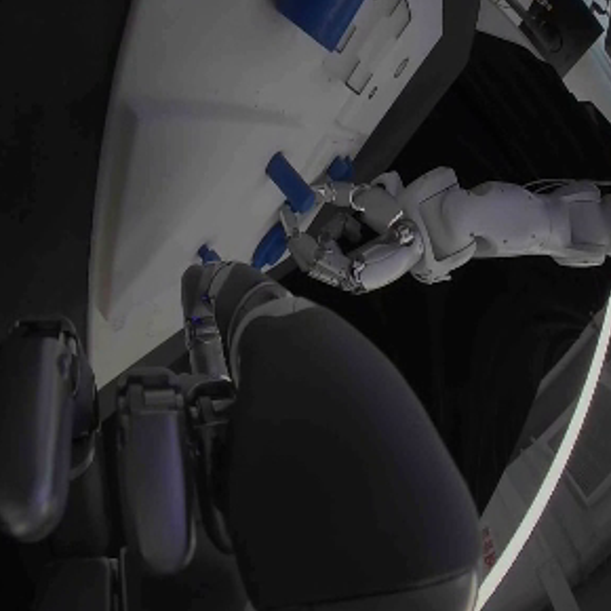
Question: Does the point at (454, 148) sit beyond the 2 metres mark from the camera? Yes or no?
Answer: no

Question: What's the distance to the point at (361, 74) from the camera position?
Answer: 0.18 metres

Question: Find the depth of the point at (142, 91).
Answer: 0.09 metres

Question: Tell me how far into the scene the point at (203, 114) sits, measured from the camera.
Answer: 0.11 metres

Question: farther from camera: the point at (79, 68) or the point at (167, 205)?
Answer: the point at (167, 205)

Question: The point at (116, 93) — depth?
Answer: 0.08 metres

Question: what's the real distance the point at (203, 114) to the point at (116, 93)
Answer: 0.04 metres

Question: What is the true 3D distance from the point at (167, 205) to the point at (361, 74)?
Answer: 0.16 metres

